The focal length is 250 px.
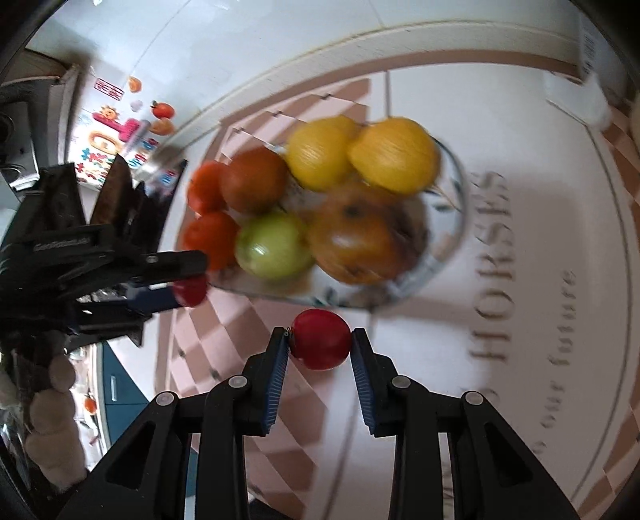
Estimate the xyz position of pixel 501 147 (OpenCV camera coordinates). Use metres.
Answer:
(0.155, -0.105, 0.146)

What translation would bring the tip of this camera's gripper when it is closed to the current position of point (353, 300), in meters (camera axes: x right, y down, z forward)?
(0.022, -0.017, 0.033)

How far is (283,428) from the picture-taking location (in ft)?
0.62

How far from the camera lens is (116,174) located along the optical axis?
328 mm

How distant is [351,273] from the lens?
134mm

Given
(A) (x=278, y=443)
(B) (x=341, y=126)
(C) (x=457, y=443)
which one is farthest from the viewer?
(A) (x=278, y=443)

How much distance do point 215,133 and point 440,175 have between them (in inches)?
17.23

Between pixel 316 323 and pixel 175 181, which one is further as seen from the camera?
pixel 175 181

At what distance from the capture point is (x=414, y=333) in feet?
0.52

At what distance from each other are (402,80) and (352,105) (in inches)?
2.76

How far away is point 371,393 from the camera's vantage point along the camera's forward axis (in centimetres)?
7.3

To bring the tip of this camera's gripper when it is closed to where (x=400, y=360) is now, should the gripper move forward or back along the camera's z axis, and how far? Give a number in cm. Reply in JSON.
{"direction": "forward", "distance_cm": 3.0}

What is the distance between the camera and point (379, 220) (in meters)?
0.12

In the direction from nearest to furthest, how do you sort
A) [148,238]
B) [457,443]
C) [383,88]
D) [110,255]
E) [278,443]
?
[457,443] < [110,255] < [278,443] < [383,88] < [148,238]

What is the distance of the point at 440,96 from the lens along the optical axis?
184 mm

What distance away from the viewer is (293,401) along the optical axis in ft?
0.63

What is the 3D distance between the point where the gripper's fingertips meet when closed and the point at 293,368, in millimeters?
88

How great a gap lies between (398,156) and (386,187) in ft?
0.07

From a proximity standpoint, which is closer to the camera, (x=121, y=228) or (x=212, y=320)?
(x=212, y=320)

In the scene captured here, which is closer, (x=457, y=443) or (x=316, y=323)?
(x=457, y=443)

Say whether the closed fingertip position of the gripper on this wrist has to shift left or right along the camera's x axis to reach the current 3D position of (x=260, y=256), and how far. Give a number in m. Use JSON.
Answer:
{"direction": "left", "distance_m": 0.043}

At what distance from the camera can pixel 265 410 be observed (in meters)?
0.07

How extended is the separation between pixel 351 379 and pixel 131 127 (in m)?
0.69

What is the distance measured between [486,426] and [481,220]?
5.80 inches

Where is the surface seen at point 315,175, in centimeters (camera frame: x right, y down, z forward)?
(-0.2, -7.0, 17.1)

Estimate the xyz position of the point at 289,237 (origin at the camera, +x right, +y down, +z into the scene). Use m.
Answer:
(-0.020, -0.023, 0.170)

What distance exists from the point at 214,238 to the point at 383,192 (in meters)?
0.16
